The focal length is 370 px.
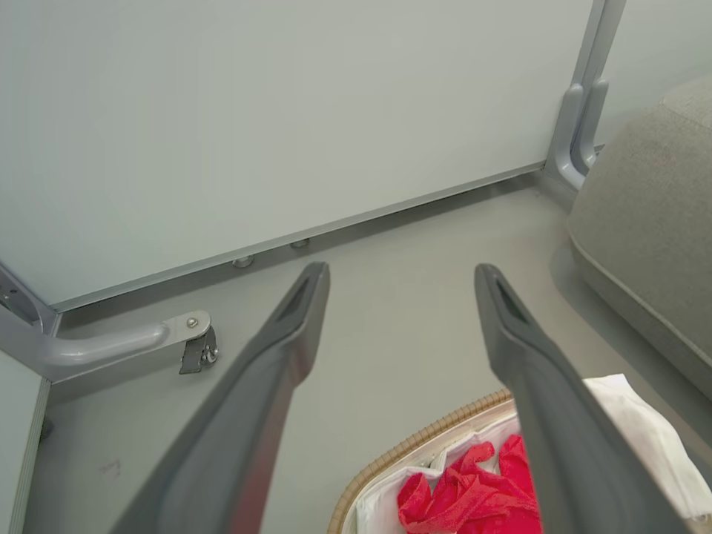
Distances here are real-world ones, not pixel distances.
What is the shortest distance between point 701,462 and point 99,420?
2.602 ft

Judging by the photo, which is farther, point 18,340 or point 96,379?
point 96,379

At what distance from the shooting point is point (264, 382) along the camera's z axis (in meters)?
0.07

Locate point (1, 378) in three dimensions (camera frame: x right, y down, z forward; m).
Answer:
(-0.393, 0.124, 0.419)

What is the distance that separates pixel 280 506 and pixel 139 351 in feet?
0.90

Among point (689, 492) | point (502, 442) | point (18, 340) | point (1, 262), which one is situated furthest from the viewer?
point (1, 262)

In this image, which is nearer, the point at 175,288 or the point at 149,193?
the point at 149,193

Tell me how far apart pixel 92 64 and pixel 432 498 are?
1.822 ft

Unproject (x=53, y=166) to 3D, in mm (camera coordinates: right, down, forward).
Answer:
(-360, -120, 446)

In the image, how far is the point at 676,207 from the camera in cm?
34.7

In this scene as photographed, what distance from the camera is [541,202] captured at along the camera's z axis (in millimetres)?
749

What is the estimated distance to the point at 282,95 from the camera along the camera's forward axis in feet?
1.56

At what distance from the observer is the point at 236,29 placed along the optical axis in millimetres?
410

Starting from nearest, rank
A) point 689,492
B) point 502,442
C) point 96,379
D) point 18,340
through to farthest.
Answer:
point 689,492 < point 502,442 < point 18,340 < point 96,379

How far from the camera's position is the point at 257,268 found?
0.70 meters

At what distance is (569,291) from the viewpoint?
0.58 metres

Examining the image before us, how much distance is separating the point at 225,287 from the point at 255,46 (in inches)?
15.99

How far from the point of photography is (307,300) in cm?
9.1

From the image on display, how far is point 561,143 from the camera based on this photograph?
2.244 ft

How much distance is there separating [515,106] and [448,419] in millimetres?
548

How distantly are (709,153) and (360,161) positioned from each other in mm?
442

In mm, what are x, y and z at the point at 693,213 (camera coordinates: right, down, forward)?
(351, -56, 332)
